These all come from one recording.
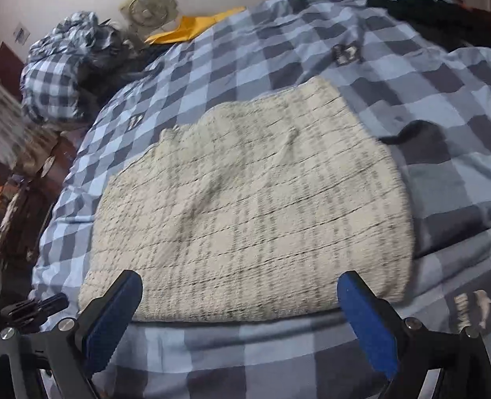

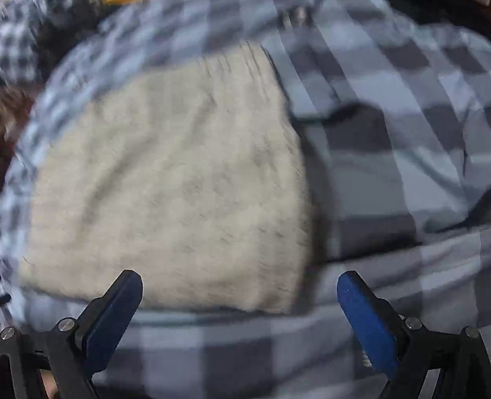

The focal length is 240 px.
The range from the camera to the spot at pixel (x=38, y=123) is 55.2 centimeters.
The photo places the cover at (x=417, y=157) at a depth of 21.5 centimeters.
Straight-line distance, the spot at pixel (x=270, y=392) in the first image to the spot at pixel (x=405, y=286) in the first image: 17.0 centimeters.
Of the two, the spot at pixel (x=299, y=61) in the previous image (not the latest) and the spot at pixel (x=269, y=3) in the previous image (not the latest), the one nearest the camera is the spot at pixel (x=299, y=61) in the previous image (not the latest).
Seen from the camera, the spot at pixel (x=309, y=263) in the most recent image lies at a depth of 21.2 centimeters.
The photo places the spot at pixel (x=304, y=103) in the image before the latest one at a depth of 35.3 centimeters.
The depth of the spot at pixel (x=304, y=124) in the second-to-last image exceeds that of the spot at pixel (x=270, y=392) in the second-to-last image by 14.1 centimeters.
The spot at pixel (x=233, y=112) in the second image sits 29.5 centimeters from the camera.
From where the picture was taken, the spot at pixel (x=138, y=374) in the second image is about 21.9 centimeters away.
